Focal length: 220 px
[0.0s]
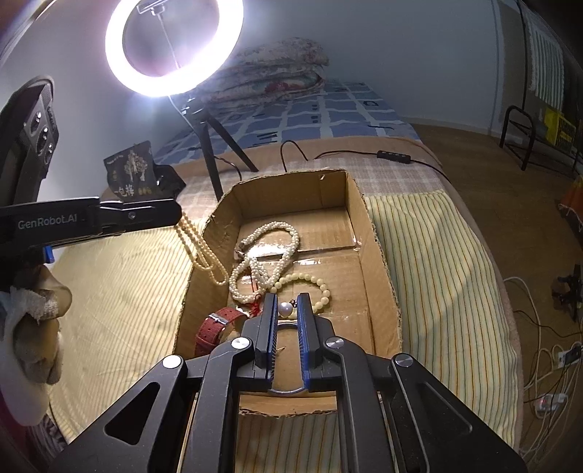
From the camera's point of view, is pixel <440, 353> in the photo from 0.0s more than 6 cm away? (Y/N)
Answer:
Y.
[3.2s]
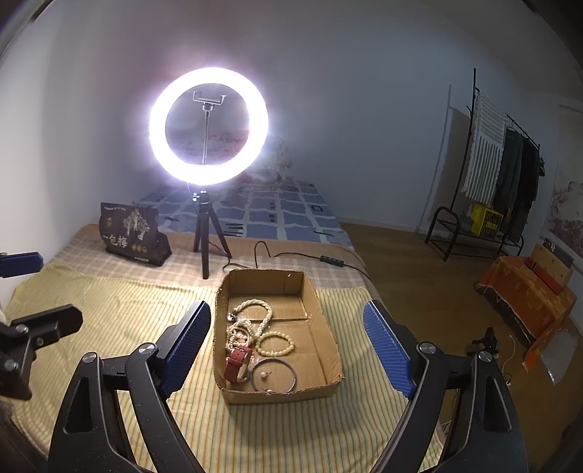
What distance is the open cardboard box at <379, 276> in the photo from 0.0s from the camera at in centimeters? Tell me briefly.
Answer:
It's roughly 18.1 cm from the lens.
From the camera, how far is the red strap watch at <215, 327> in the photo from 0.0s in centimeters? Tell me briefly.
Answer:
About 16.2 cm from the camera.
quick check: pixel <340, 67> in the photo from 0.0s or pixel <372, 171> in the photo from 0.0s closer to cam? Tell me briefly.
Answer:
Going with pixel <372, 171> in the photo from 0.0s.
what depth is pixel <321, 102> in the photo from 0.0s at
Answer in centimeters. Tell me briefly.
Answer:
Looks like 80.8 cm.
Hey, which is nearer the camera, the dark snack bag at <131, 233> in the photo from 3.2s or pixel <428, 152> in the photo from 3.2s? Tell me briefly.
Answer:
The dark snack bag at <131, 233> in the photo from 3.2s, I think.
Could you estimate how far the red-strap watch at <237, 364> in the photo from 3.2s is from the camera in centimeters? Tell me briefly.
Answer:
26.0 cm.
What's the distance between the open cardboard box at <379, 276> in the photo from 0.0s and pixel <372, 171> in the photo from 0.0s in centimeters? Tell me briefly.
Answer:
About 25.9 cm apart.
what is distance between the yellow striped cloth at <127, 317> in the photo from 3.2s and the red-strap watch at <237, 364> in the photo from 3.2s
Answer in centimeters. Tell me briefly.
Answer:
Roughly 26.5 cm in a straight line.
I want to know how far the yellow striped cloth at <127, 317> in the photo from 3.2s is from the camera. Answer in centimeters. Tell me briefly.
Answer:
Close to 34.5 cm.
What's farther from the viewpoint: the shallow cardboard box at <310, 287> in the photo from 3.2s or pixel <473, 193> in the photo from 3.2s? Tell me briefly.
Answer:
Pixel <473, 193> in the photo from 3.2s.
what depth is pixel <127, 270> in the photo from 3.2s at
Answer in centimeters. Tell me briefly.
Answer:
It's about 46.3 cm away.
